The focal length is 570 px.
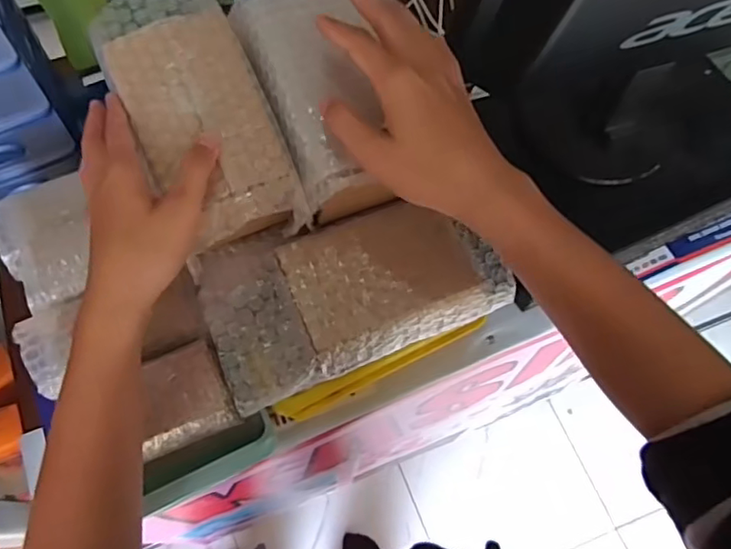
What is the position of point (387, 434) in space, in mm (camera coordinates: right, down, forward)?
(28, 214, 760)

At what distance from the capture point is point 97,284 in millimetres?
303

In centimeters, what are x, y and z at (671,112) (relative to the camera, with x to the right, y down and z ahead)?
(29.8, -15.7, 58.0)

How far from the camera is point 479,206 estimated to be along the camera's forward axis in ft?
1.068

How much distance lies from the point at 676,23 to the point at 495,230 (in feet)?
0.793

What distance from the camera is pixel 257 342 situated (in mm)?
387

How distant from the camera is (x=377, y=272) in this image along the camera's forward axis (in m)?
0.407

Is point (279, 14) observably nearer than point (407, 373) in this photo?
Yes

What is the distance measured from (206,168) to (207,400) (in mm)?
174

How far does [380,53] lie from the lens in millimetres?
329

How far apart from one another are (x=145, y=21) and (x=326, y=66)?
4.73 inches

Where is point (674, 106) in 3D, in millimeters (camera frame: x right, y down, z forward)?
(300, -163, 579)

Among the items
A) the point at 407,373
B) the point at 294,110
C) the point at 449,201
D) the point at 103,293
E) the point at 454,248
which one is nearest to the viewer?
the point at 103,293

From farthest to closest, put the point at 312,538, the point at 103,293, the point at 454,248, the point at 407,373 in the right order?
the point at 312,538 > the point at 407,373 > the point at 454,248 > the point at 103,293

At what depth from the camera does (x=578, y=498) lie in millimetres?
1211

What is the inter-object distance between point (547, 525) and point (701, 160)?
0.916m

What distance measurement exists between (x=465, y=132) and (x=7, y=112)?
0.410 m

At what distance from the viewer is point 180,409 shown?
41.0cm

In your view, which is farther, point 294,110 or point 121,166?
point 294,110

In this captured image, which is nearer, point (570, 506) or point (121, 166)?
point (121, 166)

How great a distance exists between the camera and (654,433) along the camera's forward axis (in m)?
0.353

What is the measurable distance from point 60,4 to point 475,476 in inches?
44.90

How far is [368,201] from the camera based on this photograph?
0.421 m
